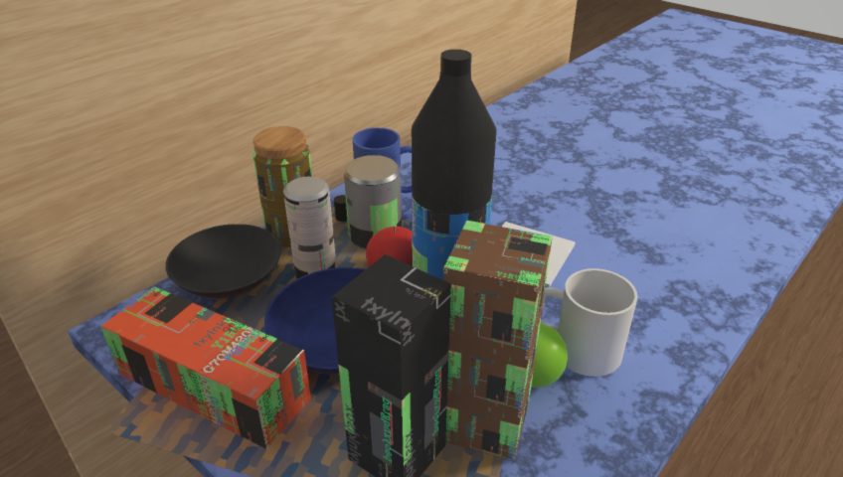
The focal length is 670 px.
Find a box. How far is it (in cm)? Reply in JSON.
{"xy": [394, 367], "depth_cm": 51.1}
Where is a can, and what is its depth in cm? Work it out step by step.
Location: (309, 225)
Edges: (304, 177), (317, 270)
Size in pixels = √((317 - 304)² + (270 - 177)²) = 94 px
Actual size ≈ 11.7 cm
Distance = focal length · actual size / size in pixels = 670 · 11.7 / 94 = 83.4 cm
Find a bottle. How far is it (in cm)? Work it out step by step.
Location: (449, 163)
Edges: (412, 164), (493, 164)
Size in pixels = 493 - 412 = 81 px
Actual size ≈ 8.4 cm
Distance = focal length · actual size / size in pixels = 670 · 8.4 / 81 = 69.5 cm
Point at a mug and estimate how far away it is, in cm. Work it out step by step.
Location: (591, 329)
Edges: (572, 369), (597, 269)
Size in pixels = √((597 - 572)² + (369 - 269)²) = 103 px
Actual size ≈ 11.2 cm
Distance = focal length · actual size / size in pixels = 670 · 11.2 / 103 = 72.9 cm
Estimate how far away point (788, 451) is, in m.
1.74
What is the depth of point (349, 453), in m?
0.63
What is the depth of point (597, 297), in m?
0.75
